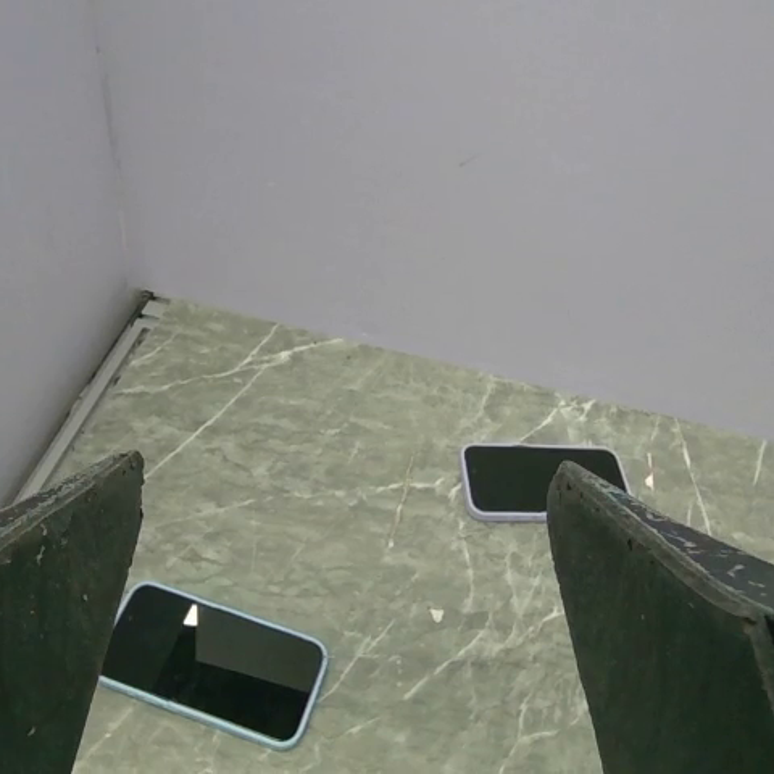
How much reach is still needed along the approach axis to get level with the light blue case at (181, 710)?
(a) 12 mm
(b) 23 mm
(c) 45 mm
(d) 86 mm

(c) 45 mm

Q: lateral offset of the light blue case at (181, 710) from the end effector's fingertips.
(a) 122 mm to the right
(b) 122 mm to the left

(b) 122 mm to the left

